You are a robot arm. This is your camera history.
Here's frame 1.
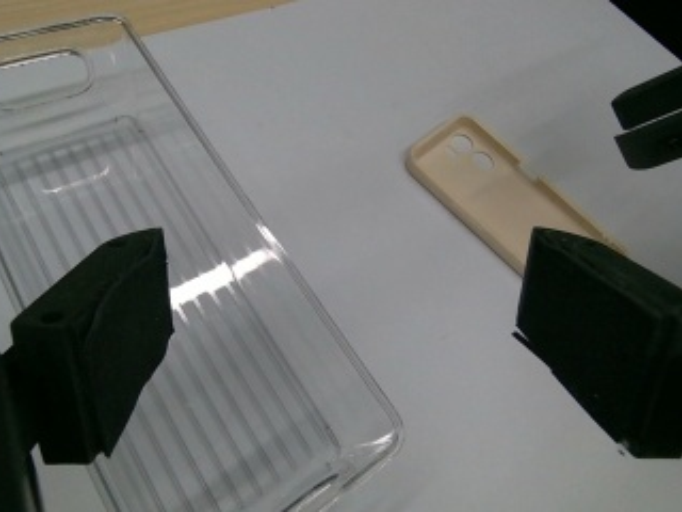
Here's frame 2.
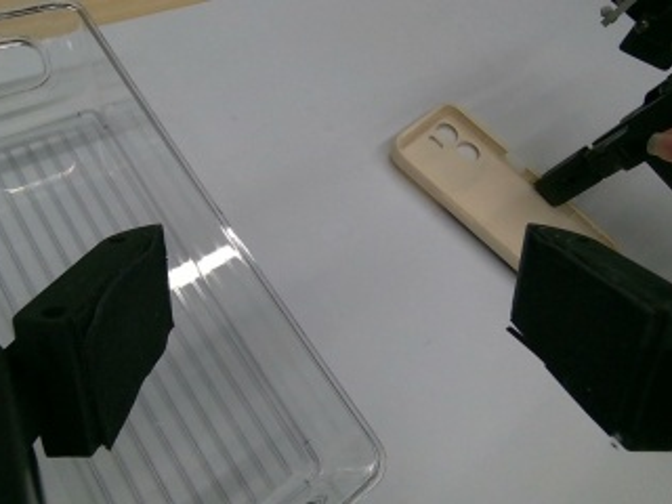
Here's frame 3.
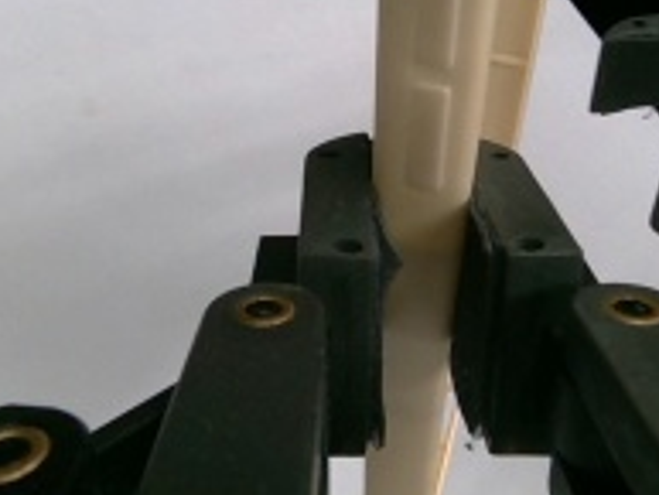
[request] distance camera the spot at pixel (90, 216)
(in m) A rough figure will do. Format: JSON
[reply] {"value_m": 0.28}
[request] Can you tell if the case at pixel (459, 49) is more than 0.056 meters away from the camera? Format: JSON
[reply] {"value": true}
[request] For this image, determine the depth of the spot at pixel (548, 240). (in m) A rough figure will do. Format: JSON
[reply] {"value_m": 0.09}
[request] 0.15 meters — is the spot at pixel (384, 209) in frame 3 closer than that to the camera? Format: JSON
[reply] {"value": true}
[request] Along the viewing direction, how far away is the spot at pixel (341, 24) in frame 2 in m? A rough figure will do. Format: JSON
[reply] {"value_m": 0.37}
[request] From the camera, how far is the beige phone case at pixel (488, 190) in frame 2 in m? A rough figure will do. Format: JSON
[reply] {"value_m": 0.34}
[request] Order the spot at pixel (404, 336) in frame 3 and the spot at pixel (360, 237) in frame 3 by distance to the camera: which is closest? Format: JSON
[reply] {"value": "spot at pixel (360, 237) in frame 3"}
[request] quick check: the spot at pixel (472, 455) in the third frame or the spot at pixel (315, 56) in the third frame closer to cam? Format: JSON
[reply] {"value": "spot at pixel (472, 455) in the third frame"}
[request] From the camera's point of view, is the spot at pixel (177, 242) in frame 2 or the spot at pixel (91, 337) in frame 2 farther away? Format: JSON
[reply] {"value": "spot at pixel (177, 242) in frame 2"}
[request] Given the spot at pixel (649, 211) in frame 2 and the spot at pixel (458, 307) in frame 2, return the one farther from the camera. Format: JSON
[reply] {"value": "spot at pixel (649, 211) in frame 2"}
